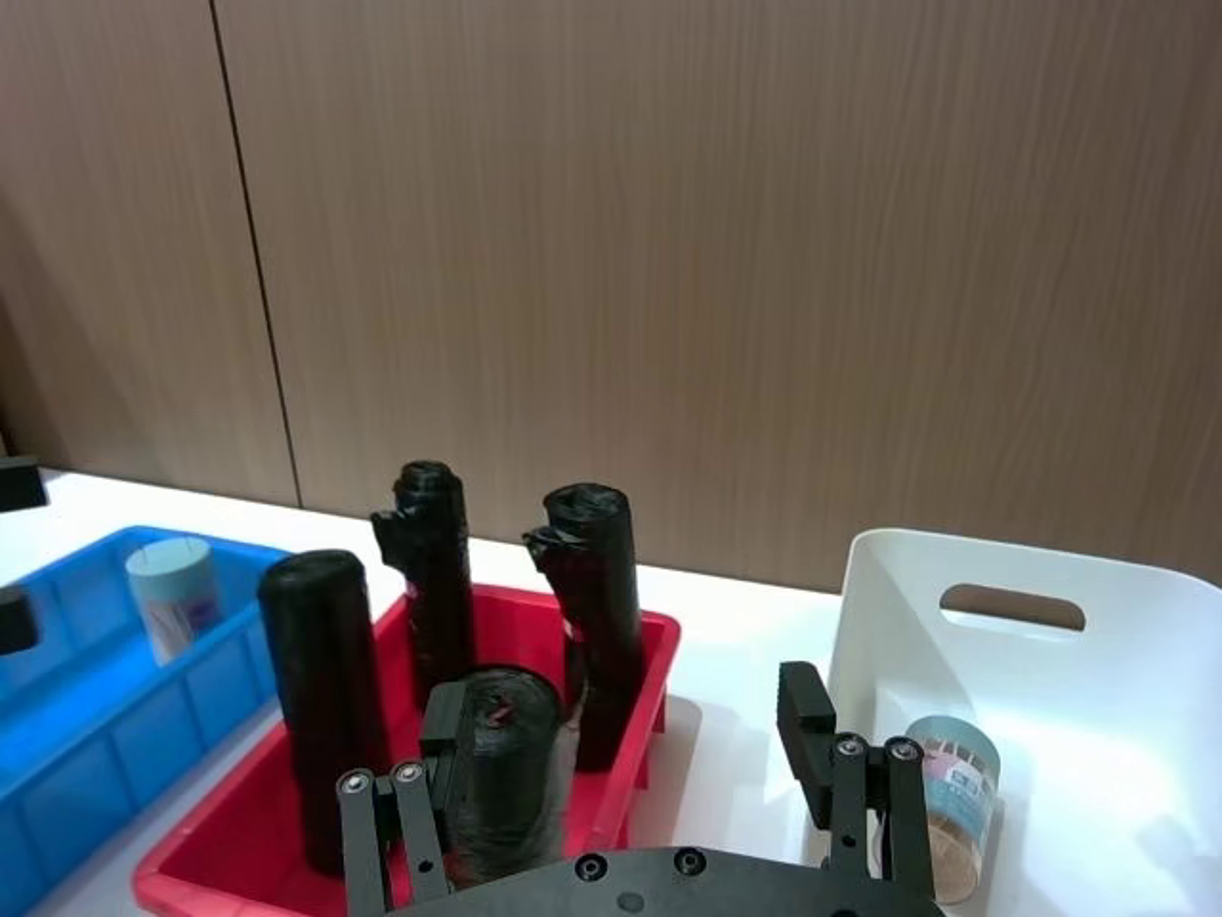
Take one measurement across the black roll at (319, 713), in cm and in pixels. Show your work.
Real size: about 4.1 cm
Edge pixels: (285, 718), (381, 705)
Size in the image = sqrt((381 - 285)^2 + (718 - 705)^2) = 97 px
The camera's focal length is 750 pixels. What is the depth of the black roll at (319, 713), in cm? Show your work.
Distance from the camera = focal length * real size / size in the image = 750 * 4.1 / 97 = 31.7 cm
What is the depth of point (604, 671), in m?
0.409
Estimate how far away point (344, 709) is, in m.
0.331
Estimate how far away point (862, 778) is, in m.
0.131
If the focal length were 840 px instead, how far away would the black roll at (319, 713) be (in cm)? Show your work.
Distance from the camera = focal length * real size / size in the image = 840 * 4.1 / 97 = 35.5 cm
